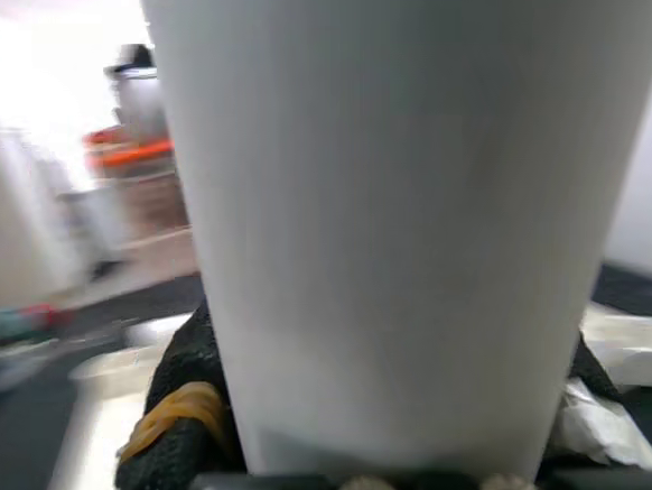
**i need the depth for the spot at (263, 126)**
About 4.7 centimetres.

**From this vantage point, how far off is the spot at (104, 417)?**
About 46.5 centimetres.

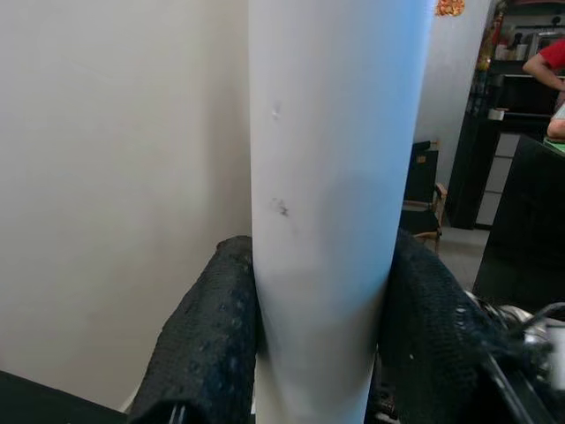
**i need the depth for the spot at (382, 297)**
About 7.8 centimetres.

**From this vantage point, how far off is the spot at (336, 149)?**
About 6.1 centimetres.

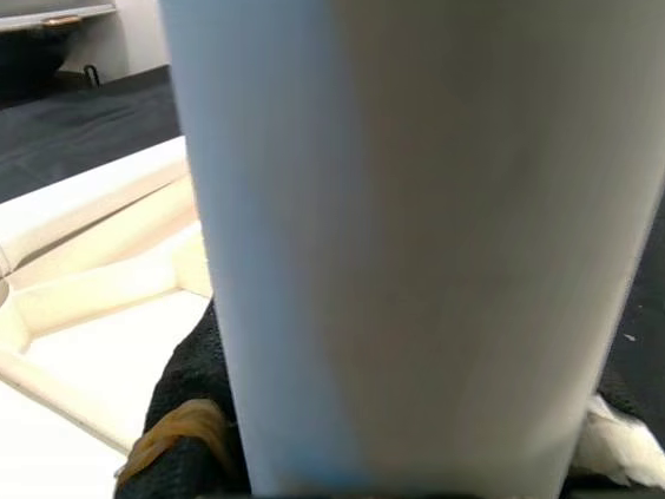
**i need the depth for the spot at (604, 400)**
About 6.9 centimetres.

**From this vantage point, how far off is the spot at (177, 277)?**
About 30.6 centimetres.

